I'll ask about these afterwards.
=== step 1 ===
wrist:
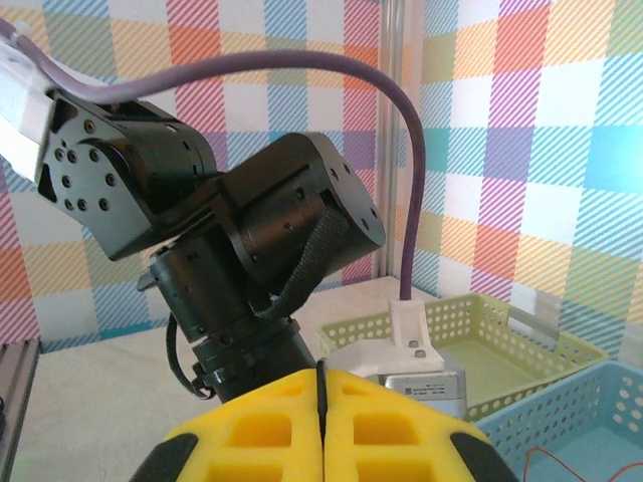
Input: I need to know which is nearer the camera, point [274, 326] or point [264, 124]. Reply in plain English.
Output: In the comparison between point [274, 326] and point [264, 124], the closer to the camera is point [274, 326].
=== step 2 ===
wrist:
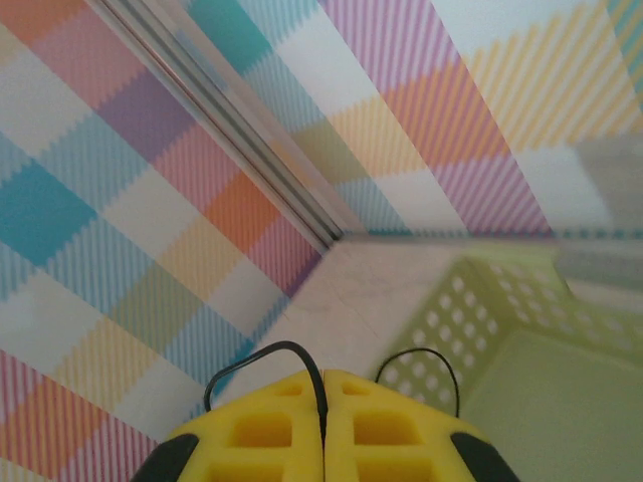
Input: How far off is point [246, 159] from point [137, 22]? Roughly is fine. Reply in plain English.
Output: The real-world distance between point [137, 22] and point [246, 159] is approximately 208 mm.
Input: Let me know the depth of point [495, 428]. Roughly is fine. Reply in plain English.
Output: Point [495, 428] has a depth from the camera of 245 mm.
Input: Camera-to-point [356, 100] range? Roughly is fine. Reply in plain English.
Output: From where the picture was taken, point [356, 100] is about 376 mm away.
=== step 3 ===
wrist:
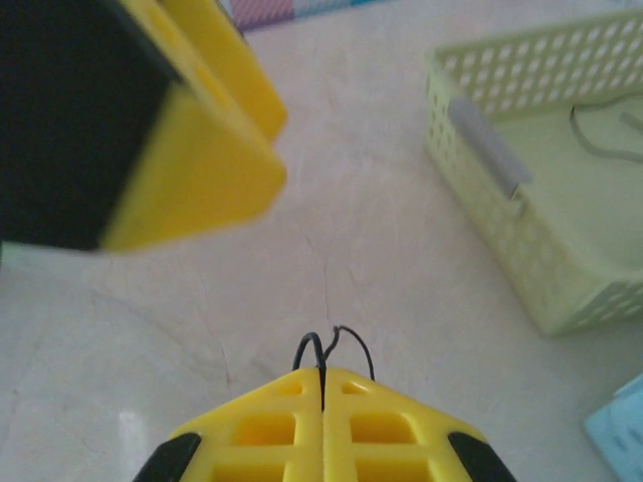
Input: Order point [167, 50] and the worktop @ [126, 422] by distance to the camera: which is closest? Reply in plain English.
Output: Between point [167, 50] and the worktop @ [126, 422], the one more in the foreground is point [167, 50].
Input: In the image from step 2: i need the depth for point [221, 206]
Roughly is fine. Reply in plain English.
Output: From where the picture was taken, point [221, 206] is about 553 mm away.
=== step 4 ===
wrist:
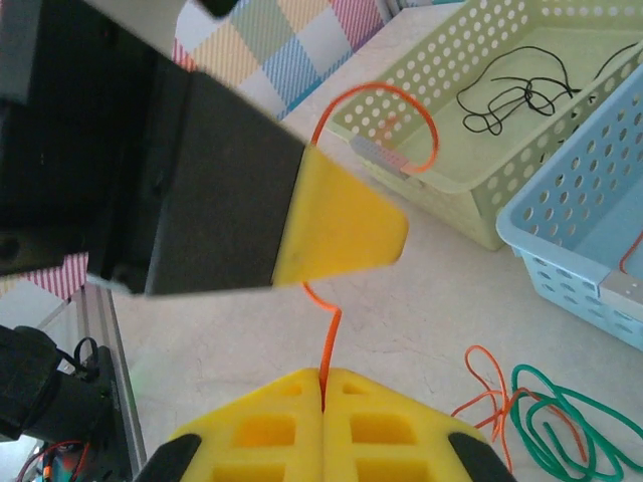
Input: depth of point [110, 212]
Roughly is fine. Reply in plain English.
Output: The depth of point [110, 212] is 103 mm.
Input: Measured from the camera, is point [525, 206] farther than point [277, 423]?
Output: Yep.
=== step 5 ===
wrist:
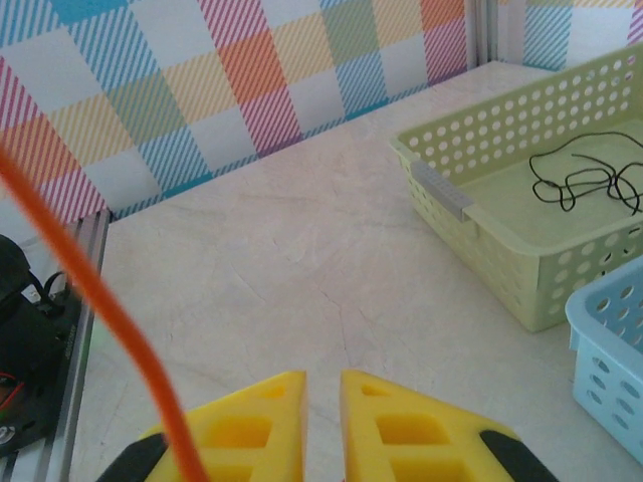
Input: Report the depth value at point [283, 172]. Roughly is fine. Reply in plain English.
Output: Measured from the camera, point [283, 172] is 568 mm away.
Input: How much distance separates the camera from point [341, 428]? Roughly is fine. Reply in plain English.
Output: By my estimate, point [341, 428] is 256 mm from the camera.
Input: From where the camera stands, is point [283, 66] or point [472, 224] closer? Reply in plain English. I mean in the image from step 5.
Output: Between point [472, 224] and point [283, 66], the nearer to the camera turns out to be point [472, 224].
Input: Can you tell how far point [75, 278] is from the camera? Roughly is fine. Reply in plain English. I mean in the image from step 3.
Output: Point [75, 278] is at a depth of 286 mm.
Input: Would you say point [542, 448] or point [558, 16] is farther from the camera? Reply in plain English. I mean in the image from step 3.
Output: Of point [542, 448] and point [558, 16], the one sitting further away is point [558, 16].
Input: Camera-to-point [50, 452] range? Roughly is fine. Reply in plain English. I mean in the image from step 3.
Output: Point [50, 452] appears at a camera distance of 217 mm.
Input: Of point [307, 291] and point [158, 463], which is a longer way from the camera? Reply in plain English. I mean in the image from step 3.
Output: Of point [307, 291] and point [158, 463], the more remote from the camera is point [307, 291].
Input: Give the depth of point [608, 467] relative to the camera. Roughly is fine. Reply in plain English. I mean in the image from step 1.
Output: The z-distance from the camera to point [608, 467] is 395 mm.
